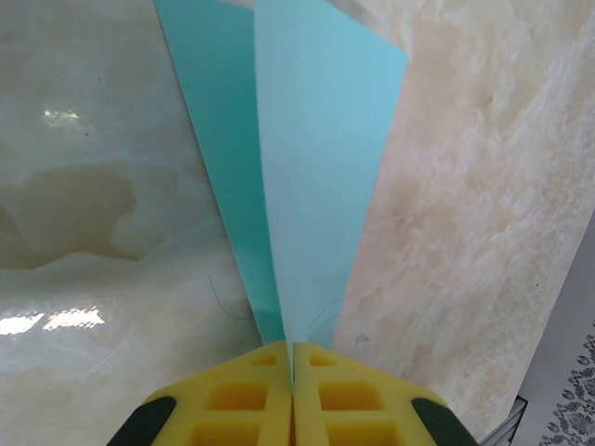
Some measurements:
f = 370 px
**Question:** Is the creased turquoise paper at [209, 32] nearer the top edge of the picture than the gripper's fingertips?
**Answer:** yes

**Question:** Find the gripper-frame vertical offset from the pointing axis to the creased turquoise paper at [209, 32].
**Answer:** up 7.6 cm

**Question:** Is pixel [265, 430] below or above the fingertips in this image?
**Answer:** below

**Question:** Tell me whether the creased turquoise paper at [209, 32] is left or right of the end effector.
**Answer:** left

